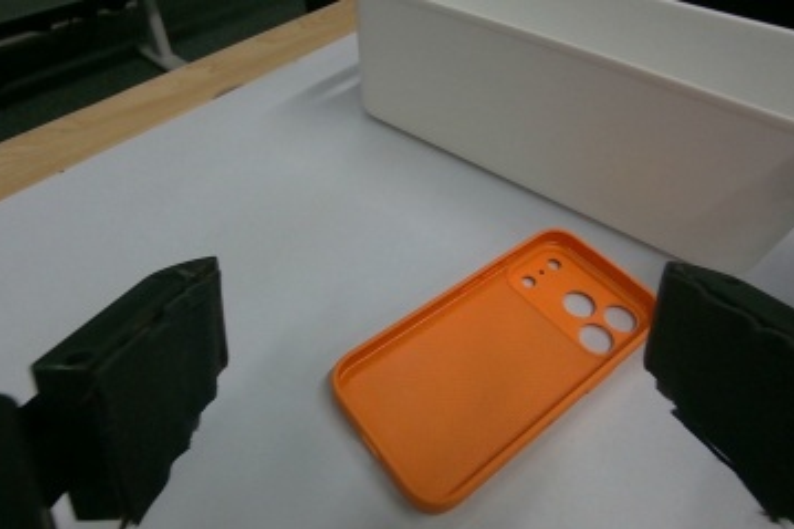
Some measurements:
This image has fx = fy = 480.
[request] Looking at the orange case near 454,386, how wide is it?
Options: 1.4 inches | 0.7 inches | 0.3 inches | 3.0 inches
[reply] 3.0 inches
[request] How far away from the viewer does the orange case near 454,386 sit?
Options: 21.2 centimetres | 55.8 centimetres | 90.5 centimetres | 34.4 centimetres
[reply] 21.2 centimetres
